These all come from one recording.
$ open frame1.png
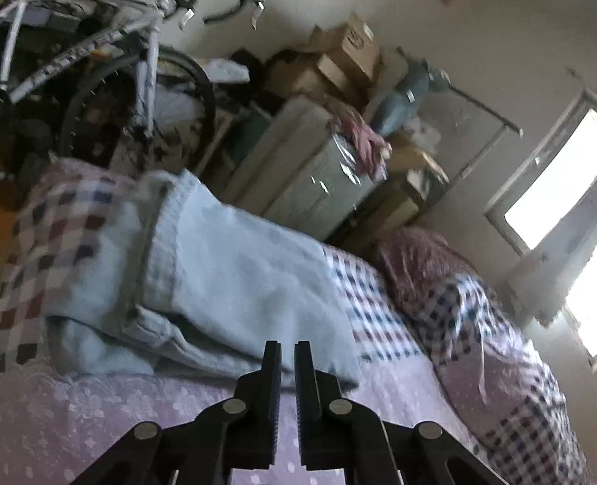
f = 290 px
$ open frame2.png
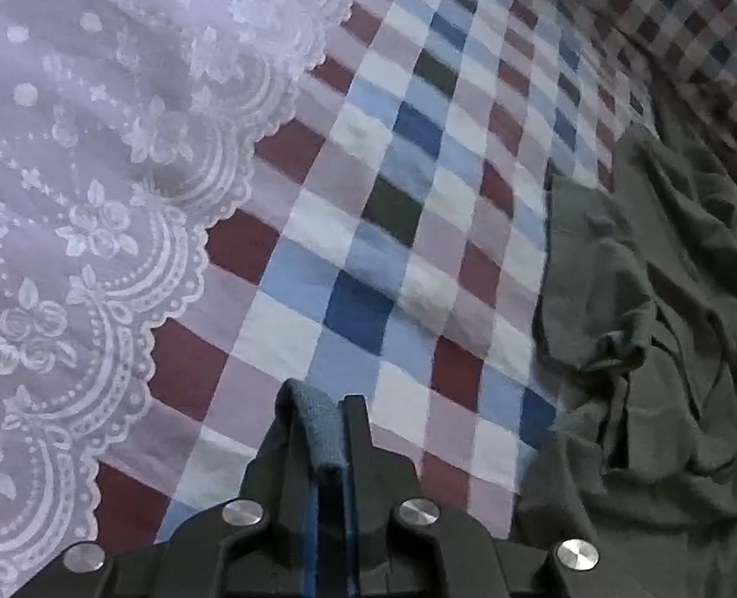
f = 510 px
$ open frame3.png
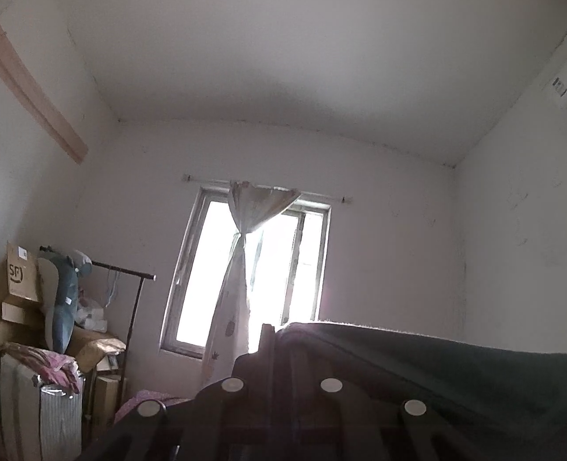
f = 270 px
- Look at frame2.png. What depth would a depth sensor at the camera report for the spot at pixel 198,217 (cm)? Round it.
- Roughly 16cm.
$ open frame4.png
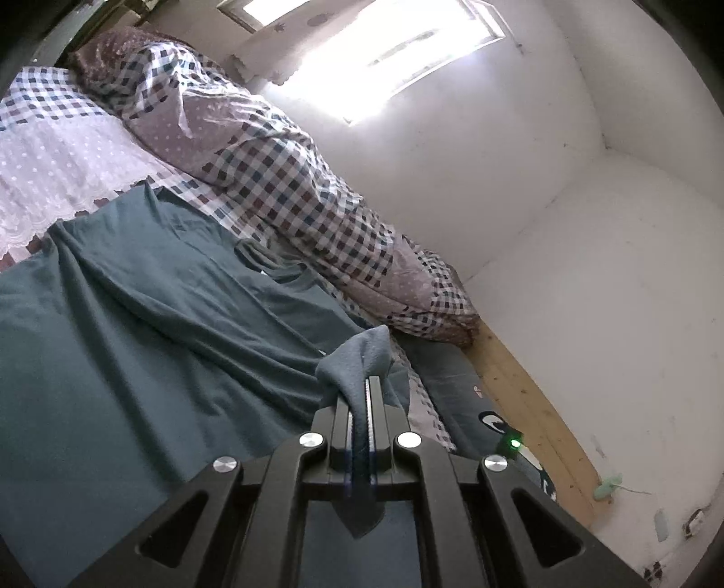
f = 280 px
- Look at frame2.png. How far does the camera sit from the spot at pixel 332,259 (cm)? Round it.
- 18cm or so.
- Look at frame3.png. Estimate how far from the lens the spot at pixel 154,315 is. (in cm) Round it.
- Approximately 156cm.
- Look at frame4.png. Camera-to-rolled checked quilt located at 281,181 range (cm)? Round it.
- It's roughly 64cm from the lens.
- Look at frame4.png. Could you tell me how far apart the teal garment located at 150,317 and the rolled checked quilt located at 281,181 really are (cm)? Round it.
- I get 56cm.
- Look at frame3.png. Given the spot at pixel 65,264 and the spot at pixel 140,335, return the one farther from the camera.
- The spot at pixel 140,335 is further away.
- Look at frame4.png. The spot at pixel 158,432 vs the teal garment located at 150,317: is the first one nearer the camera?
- yes
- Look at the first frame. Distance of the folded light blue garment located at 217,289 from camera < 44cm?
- yes
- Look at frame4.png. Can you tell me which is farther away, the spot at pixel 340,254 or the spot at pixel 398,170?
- The spot at pixel 398,170 is deeper.
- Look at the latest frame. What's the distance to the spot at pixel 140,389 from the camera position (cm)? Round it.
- Estimated at 15cm.
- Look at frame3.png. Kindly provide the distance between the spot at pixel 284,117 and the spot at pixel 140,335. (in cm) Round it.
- About 195cm apart.
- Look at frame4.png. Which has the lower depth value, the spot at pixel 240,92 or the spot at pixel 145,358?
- the spot at pixel 145,358
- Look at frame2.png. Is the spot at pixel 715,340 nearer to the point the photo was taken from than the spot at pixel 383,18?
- no
